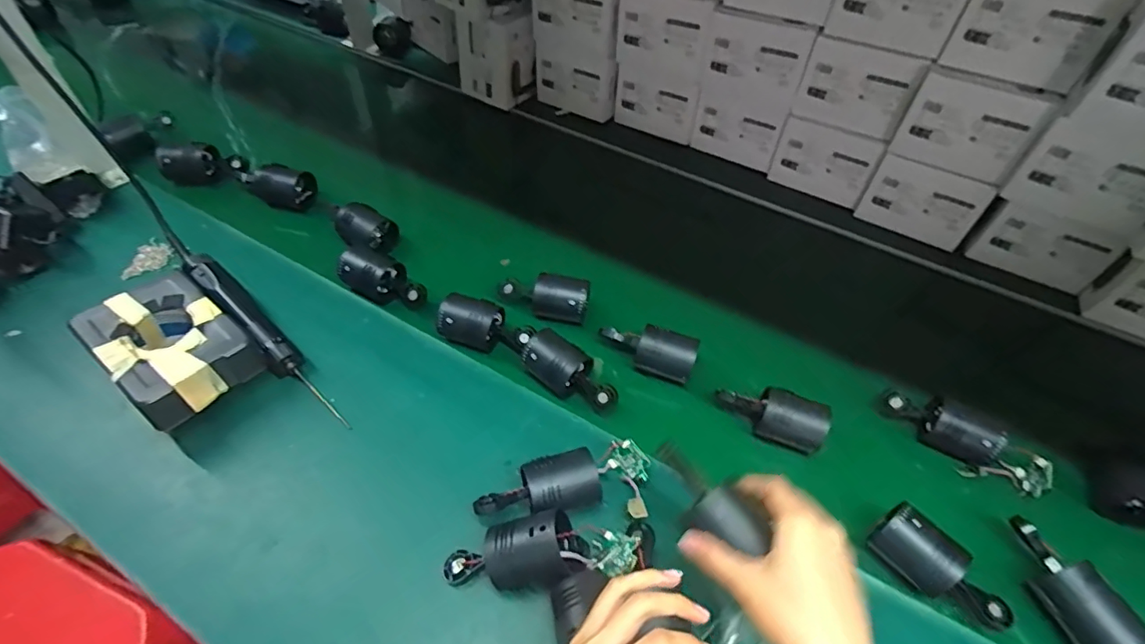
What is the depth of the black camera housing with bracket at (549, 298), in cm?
67.1
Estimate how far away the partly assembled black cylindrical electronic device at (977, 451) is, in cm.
57.8
